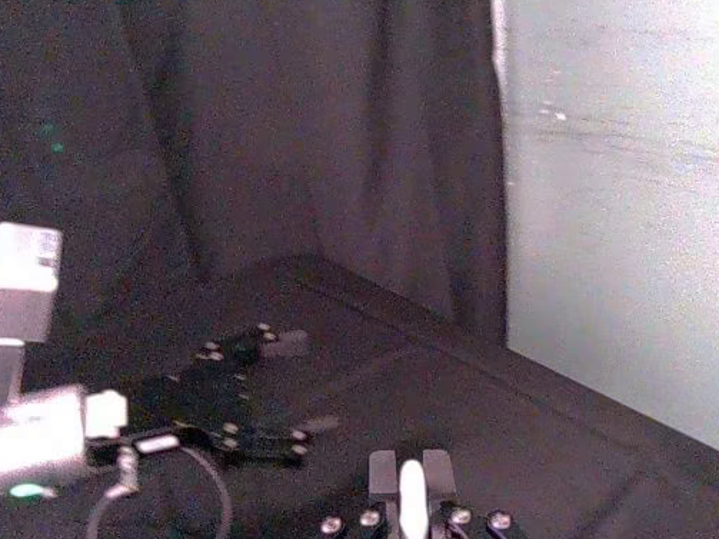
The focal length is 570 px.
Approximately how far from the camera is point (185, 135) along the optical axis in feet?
2.489

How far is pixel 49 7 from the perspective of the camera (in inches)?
24.73

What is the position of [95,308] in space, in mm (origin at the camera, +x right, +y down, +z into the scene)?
(-360, 52, 771)

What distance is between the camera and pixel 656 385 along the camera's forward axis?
2.670 ft

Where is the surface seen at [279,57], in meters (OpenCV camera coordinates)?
(-0.110, -0.292, 0.770)

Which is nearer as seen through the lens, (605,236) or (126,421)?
(126,421)

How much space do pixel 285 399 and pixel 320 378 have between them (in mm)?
45

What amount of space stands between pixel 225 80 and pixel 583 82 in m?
0.484

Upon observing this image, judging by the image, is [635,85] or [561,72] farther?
[561,72]

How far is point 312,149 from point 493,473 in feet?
1.813

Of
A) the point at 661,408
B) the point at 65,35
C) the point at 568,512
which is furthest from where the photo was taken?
the point at 661,408

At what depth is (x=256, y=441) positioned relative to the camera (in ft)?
1.160

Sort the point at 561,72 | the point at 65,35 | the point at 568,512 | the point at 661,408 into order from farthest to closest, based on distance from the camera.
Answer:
1. the point at 661,408
2. the point at 561,72
3. the point at 65,35
4. the point at 568,512

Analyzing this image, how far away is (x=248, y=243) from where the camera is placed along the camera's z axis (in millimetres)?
865

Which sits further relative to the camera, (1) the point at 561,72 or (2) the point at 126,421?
(1) the point at 561,72

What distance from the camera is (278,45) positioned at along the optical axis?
76.3 centimetres

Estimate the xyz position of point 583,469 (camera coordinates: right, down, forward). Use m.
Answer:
(0.175, 0.156, 0.437)

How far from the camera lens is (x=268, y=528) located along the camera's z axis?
0.427 meters

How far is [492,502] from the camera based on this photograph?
1.385 feet

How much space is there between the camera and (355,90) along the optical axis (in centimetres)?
81.9

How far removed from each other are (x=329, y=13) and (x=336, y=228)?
1.044 feet

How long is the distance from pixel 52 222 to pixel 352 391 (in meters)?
0.445

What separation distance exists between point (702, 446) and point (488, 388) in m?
0.181
